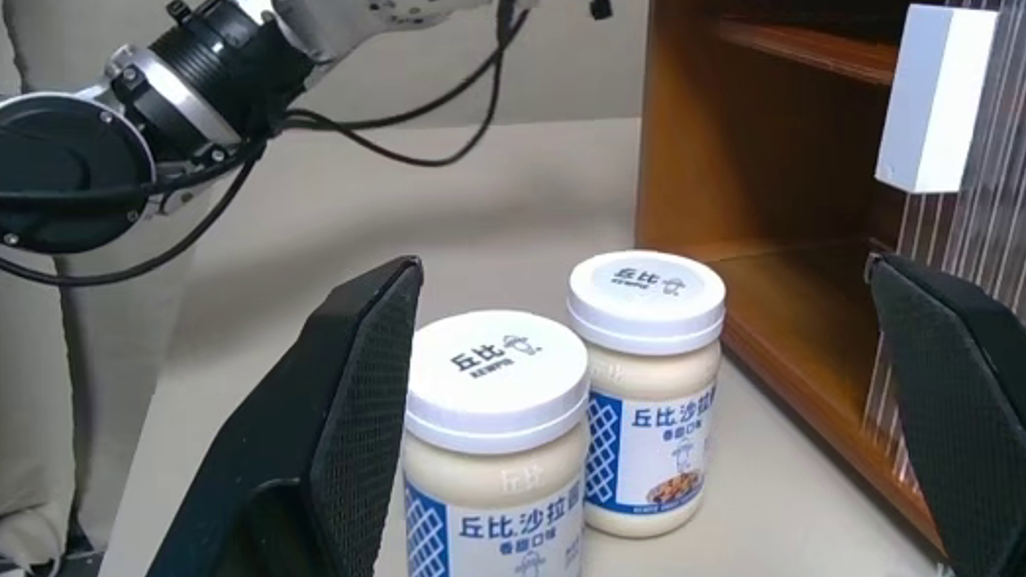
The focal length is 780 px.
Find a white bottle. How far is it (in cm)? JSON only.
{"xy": [644, 307], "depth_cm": 24.9}
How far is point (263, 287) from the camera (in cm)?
42.9
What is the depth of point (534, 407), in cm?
20.0
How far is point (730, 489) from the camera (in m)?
0.298
